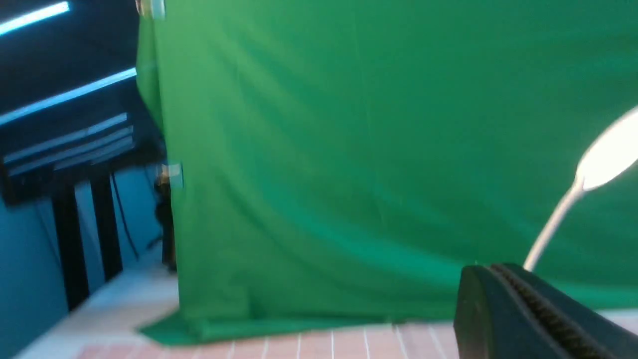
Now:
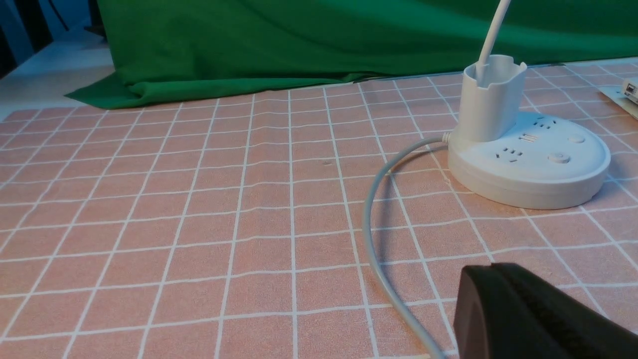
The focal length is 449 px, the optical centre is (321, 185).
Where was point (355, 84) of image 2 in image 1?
[393, 327]
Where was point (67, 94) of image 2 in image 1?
[136, 329]
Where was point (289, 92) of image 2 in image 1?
[332, 335]
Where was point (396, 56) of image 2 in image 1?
[429, 302]
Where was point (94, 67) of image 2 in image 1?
[160, 300]
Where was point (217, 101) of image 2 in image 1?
[266, 343]
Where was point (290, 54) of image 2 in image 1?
[334, 298]
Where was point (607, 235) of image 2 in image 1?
out of view
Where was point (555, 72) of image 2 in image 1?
hidden
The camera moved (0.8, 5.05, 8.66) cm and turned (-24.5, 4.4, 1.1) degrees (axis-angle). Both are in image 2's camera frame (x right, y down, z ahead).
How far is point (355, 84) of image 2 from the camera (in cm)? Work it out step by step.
In image 1: (393, 327)
Lens distortion: small
Without the rotation = (393, 327) rotated by (24.5, -4.4, -1.1) degrees = (356, 129)
Disparity in y = 129 − 84 = 45 px
Pixels from centre = 129 − 185 = -56 px
Depth = (focal length × move down − pixels from centre × move ahead) ÷ disparity = (449 × 5.05 − (-56) × 8.66) ÷ 45 = (2267.45 − (-484.96)) ÷ 45 = 2752.41 ÷ 45 = 61.2 cm
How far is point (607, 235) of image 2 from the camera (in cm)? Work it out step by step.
In image 1: out of view, so can't triangulate
Estimated depth ≈ 33.7 cm
